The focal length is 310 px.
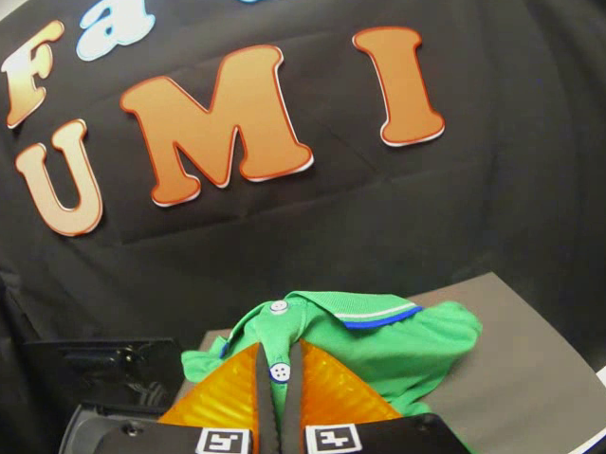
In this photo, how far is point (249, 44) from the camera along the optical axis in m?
0.518

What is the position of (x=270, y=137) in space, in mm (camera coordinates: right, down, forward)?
(-64, -210, 601)

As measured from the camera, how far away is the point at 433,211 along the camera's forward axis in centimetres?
68.7

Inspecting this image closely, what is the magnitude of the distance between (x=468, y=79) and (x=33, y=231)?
1.276 m

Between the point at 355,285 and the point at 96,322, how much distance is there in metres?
0.803

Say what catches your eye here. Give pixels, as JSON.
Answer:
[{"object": "collar", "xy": [361, 308]}, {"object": "green polo shirt", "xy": [394, 345]}, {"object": "washing machine", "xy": [104, 372]}]

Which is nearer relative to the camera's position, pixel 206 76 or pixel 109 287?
pixel 206 76

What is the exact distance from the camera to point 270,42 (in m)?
0.520

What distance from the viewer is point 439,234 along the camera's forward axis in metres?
0.710

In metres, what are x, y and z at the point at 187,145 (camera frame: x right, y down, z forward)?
(-0.244, -0.197, 0.593)

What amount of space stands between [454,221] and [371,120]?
351mm

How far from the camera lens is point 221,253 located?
69.3 centimetres

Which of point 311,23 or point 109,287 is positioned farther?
point 109,287

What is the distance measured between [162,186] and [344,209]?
1.345 feet

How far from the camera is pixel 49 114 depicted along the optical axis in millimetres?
523

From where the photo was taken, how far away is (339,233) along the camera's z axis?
69.2cm

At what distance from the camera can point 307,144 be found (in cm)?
61.2
